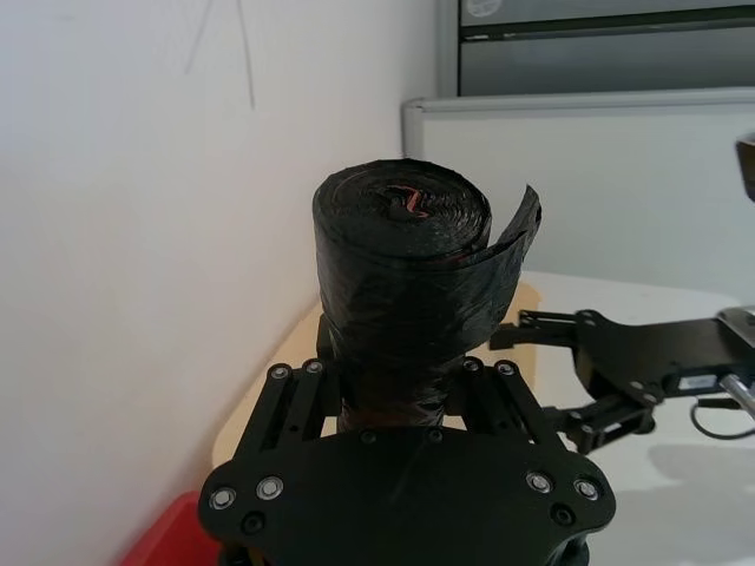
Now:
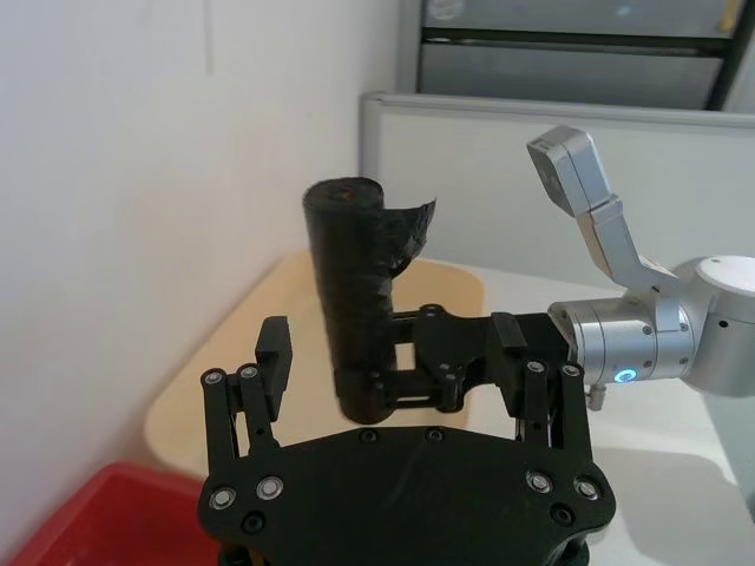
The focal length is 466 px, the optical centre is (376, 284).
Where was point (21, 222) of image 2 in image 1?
[94, 275]
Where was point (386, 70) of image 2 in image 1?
[425, 75]
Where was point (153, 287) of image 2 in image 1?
[214, 319]
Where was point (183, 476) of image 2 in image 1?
hidden
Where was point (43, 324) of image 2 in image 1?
[117, 367]
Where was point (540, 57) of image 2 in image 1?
[587, 44]
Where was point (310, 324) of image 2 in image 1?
hidden
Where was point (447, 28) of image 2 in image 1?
[486, 25]
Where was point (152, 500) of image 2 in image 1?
hidden
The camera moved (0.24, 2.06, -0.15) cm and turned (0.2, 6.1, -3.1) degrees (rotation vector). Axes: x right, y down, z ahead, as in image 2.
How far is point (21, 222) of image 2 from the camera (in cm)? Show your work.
Same point in image 1: (94, 275)
Lens distortion: small
With the camera's turn undone = (94, 275) rotated by (-0.2, -6.1, 3.1) degrees = (22, 258)
Parallax in y = 258 - 222 = 36 px
Pixels from centre = 258 - 284 = -26 px
Depth = (focal length × move down - pixels from centre × move ahead) / parallax = (466 × 2.06 - (-26) × (-0.15)) / 36 = (959.96 - 3.9) / 36 = 956.06 / 36 = 26.6 cm
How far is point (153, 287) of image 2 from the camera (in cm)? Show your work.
Same point in image 1: (214, 319)
Lens distortion: small
With the camera's turn undone = (214, 319) rotated by (-0.2, -6.1, 3.1) degrees = (154, 312)
Parallax in y = 312 - 287 = 25 px
Pixels from centre = 312 - 284 = 28 px
Depth = (focal length × move down - pixels from centre × move ahead) / parallax = (466 × 2.06 - 28 × (-0.15)) / 25 = (959.96 - (-4.2)) / 25 = 964.16 / 25 = 38.6 cm
